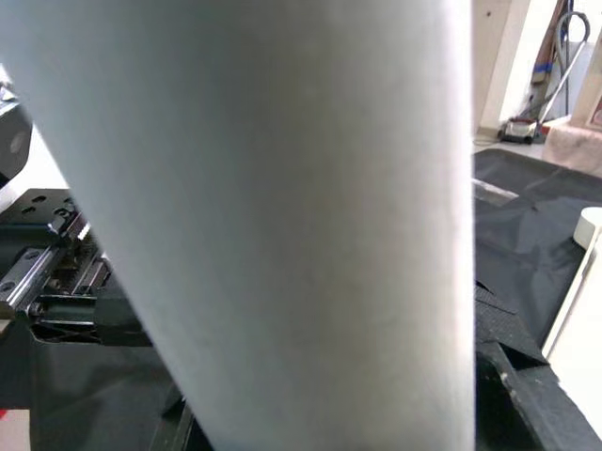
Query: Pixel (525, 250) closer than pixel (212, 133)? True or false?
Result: False.
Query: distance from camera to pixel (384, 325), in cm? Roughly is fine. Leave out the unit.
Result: 5
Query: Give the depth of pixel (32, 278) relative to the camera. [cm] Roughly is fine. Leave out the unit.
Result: 15
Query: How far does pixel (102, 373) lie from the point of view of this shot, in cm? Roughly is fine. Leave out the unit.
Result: 24
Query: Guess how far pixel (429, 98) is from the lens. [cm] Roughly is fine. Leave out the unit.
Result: 4
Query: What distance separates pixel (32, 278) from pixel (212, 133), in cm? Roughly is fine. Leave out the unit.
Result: 15
